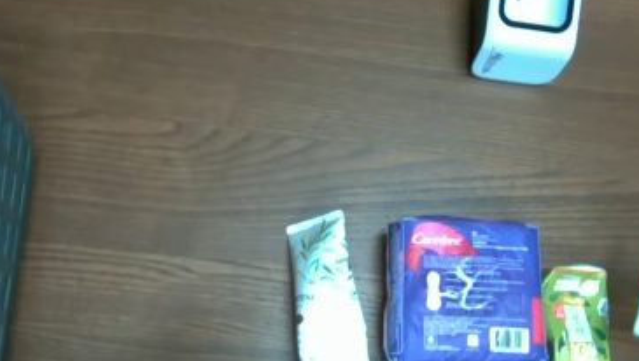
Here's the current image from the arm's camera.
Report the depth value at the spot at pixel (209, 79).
0.546 m
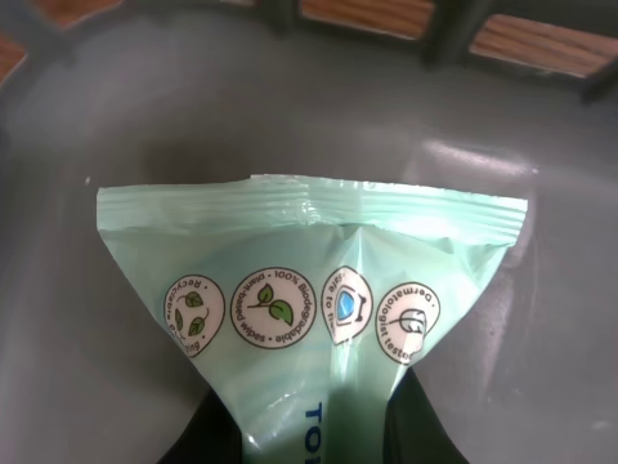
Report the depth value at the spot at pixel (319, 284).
0.072 m
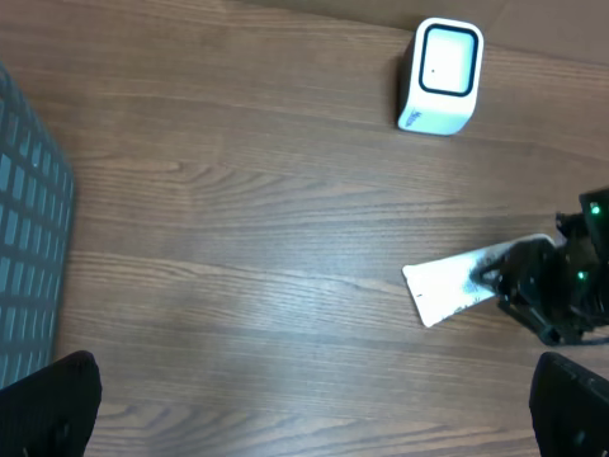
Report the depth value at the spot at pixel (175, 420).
0.453 m
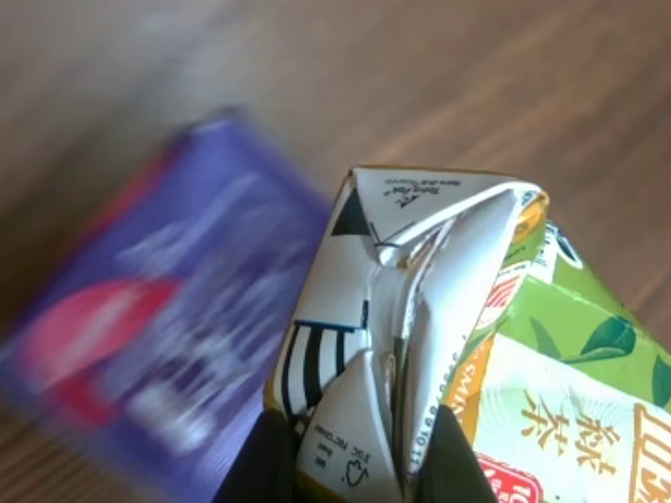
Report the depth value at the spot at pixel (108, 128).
0.251 m
